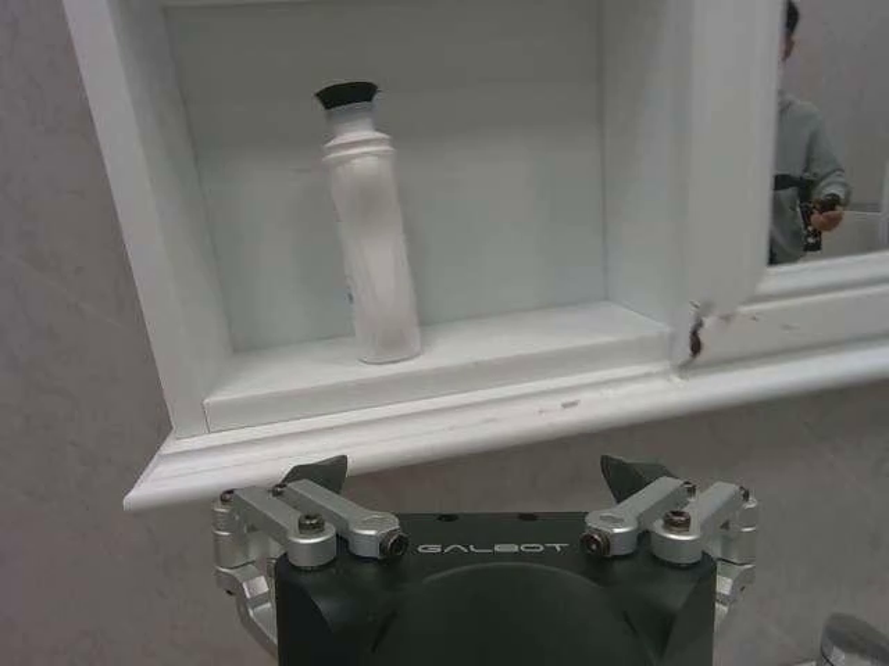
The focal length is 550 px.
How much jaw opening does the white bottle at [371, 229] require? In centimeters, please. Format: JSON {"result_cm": 3.3}
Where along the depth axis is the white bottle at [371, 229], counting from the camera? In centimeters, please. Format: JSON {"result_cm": 28.2}
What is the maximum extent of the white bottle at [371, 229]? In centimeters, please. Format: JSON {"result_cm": 14.5}
